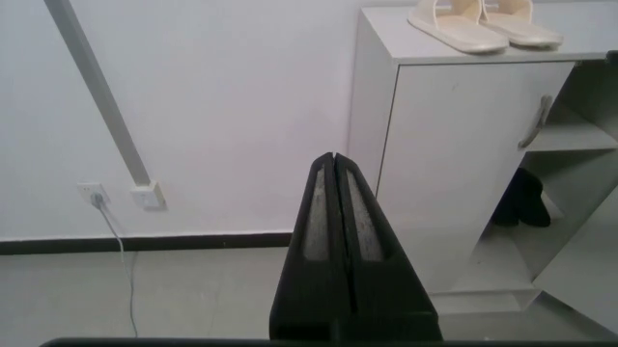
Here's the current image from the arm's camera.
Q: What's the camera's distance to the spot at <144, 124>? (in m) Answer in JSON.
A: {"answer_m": 0.708}
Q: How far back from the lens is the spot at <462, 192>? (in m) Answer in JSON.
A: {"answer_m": 0.535}
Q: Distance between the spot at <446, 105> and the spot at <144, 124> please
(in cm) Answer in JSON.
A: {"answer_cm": 62.4}
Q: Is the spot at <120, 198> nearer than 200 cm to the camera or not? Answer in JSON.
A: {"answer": true}
